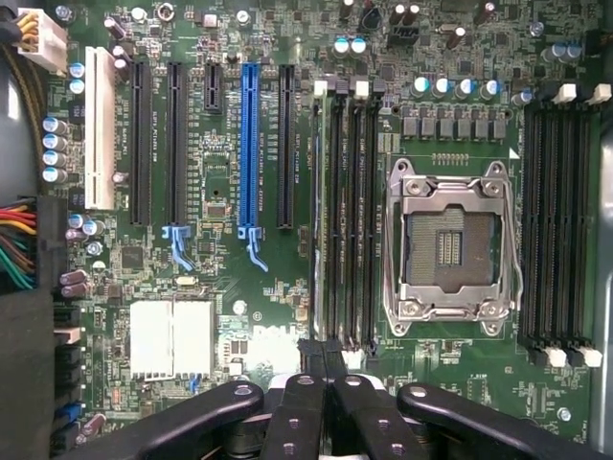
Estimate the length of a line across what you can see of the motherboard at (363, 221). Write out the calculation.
True span ≈ 30.7 cm
Endpoints: (68, 221), (596, 221)
Apparent span = 596 - 68 = 528 px
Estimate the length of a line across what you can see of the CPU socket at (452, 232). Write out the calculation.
True span ≈ 8.3 cm
Endpoints: (452, 176), (452, 320)
Apparent span = 320 - 176 = 144 px
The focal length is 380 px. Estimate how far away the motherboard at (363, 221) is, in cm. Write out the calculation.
Depth = focal length * true span / apparent span = 380 * 30.7 / 528 = 22.1 cm
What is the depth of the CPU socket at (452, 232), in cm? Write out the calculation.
Depth = focal length * true span / apparent span = 380 * 8.3 / 144 = 21.9 cm
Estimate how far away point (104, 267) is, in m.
0.216
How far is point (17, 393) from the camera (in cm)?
16.8
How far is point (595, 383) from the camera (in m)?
0.227
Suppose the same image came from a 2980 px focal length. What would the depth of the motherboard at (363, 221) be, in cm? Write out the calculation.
Depth = focal length * true span / apparent span = 2980 * 30.7 / 528 = 173.3 cm
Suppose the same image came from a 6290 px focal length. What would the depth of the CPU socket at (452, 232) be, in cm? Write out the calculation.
Depth = focal length * true span / apparent span = 6290 * 8.3 / 144 = 362.5 cm
